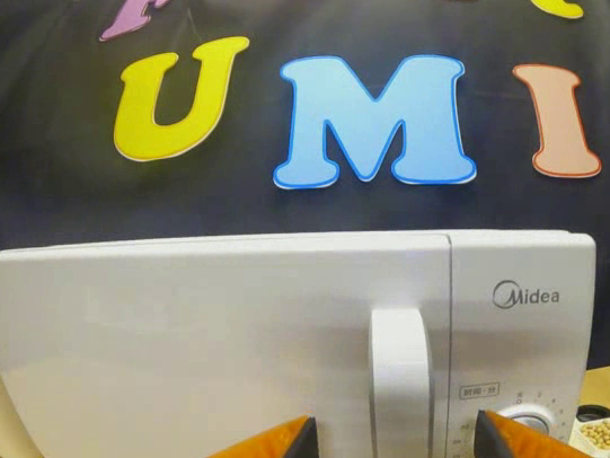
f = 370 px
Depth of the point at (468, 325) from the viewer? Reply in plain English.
The camera is 0.126 m from the point at (468, 325).
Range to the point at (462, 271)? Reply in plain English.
The depth is 0.128 m.
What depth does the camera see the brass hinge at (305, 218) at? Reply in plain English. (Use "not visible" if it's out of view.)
not visible
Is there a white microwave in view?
Yes.
